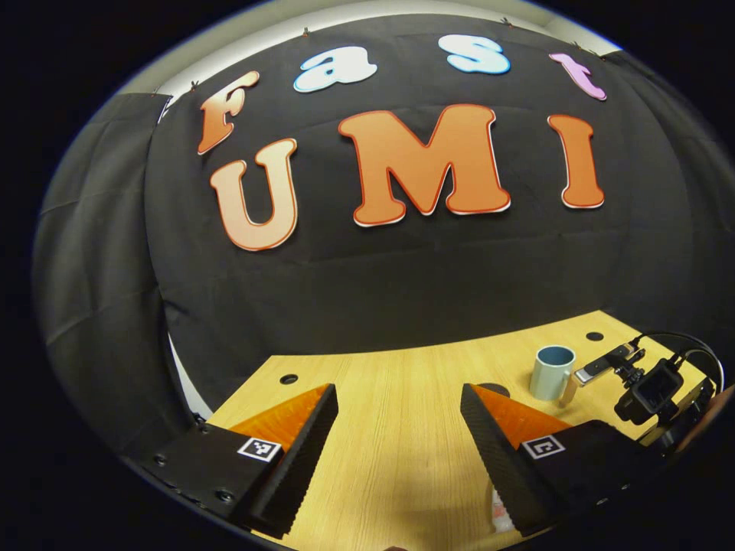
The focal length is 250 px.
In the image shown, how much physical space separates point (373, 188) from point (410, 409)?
0.535 m

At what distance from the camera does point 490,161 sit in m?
0.436

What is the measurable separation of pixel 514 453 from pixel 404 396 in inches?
18.40

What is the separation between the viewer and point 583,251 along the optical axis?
468 millimetres

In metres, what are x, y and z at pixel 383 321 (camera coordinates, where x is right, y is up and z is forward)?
(0.042, -0.137, 0.637)

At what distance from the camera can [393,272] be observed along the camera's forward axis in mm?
578

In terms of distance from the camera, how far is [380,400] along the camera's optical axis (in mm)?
469

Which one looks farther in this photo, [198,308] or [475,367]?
[198,308]

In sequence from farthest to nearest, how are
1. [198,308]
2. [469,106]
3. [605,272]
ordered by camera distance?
[198,308], [605,272], [469,106]

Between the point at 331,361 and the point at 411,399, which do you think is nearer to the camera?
the point at 411,399

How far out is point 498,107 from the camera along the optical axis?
1.240ft

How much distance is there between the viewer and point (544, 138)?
15.00 inches

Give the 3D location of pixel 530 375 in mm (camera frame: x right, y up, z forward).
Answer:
(354, -254, 413)

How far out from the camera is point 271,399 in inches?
20.38

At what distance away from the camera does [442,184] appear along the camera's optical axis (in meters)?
0.477

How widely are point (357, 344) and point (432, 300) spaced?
0.263 metres

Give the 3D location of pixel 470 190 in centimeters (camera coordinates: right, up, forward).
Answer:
(21.8, 21.4, 46.9)

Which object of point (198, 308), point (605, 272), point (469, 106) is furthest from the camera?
point (198, 308)

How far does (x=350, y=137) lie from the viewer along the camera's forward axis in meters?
0.472

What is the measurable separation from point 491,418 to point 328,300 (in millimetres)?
576

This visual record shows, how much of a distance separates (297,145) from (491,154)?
45.2 centimetres

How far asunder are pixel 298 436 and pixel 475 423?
9.0 centimetres

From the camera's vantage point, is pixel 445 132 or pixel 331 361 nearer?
pixel 445 132
